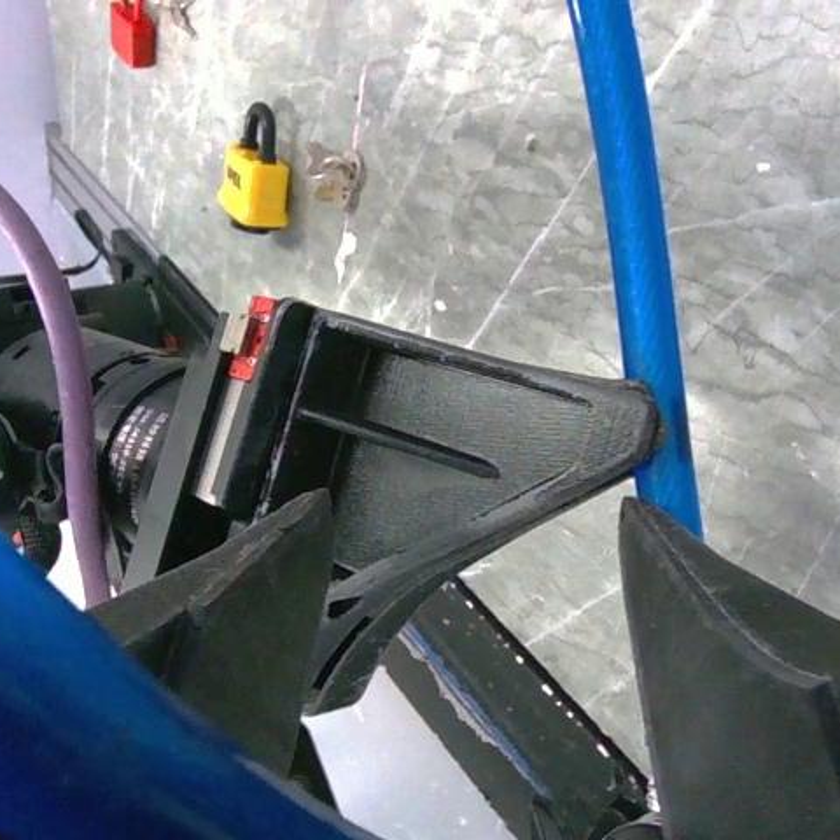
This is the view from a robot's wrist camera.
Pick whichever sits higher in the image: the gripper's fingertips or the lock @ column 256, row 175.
In the image, the lock @ column 256, row 175 appears higher than the gripper's fingertips.

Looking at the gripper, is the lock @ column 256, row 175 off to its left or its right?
Left, judging by the image.

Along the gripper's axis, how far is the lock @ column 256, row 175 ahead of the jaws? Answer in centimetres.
I'd say 28.6 cm.

